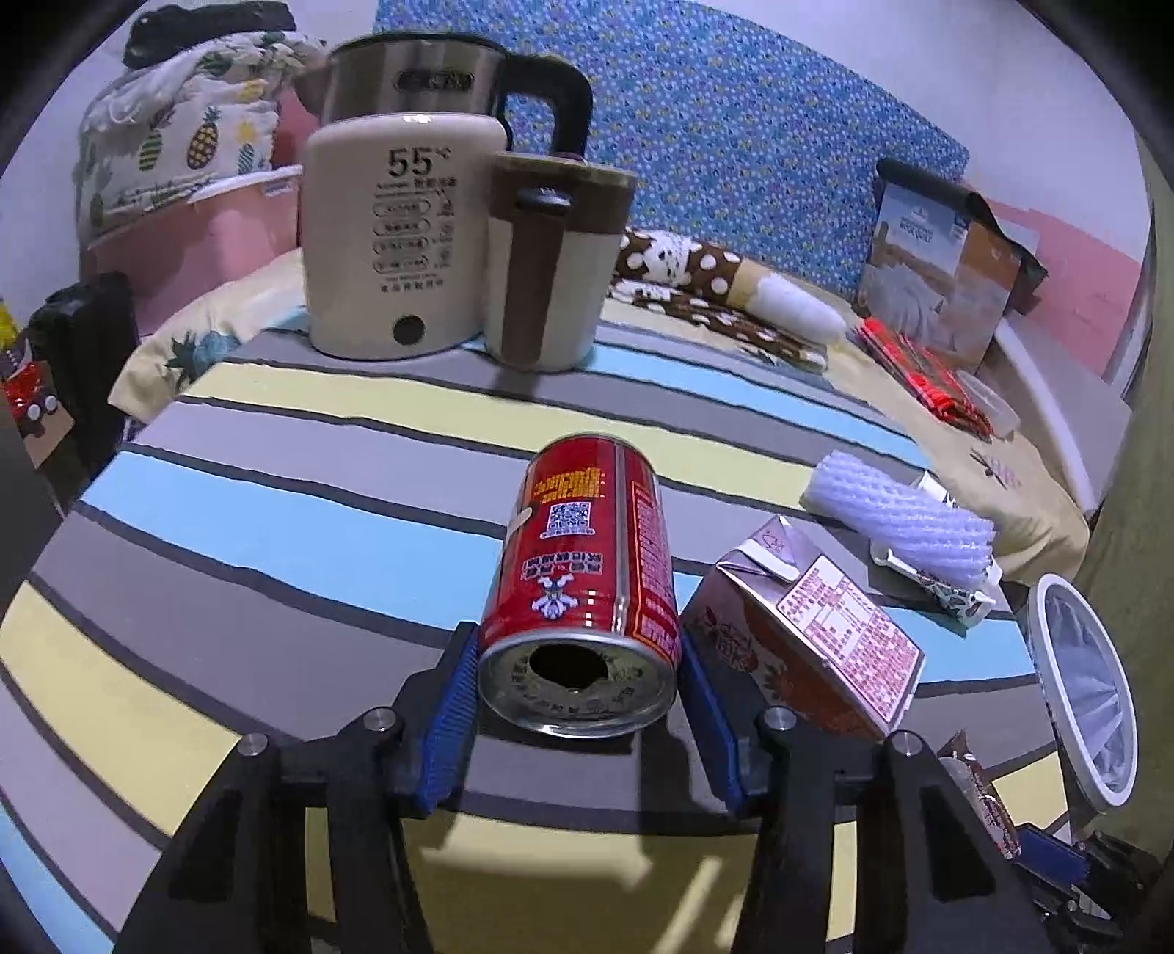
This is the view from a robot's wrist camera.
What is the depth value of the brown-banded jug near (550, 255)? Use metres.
0.190 m
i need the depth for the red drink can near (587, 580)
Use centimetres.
10.4 cm
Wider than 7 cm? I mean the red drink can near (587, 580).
no
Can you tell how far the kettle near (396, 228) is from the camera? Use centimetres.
20.3 cm
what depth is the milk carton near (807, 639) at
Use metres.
0.101 m
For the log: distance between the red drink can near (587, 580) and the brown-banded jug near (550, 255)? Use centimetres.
16.4 cm
